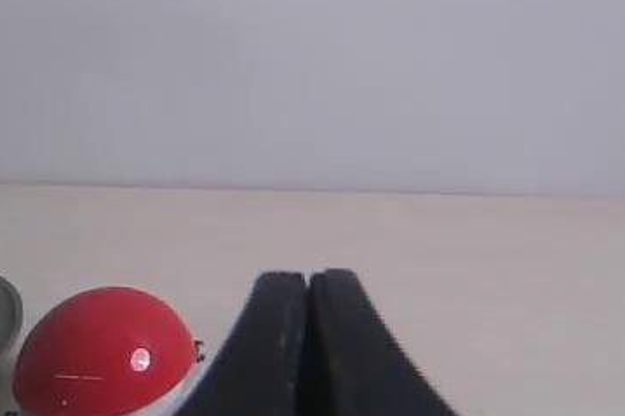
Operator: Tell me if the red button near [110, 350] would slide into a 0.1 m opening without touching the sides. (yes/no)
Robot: Yes
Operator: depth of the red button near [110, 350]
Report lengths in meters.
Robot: 0.42 m
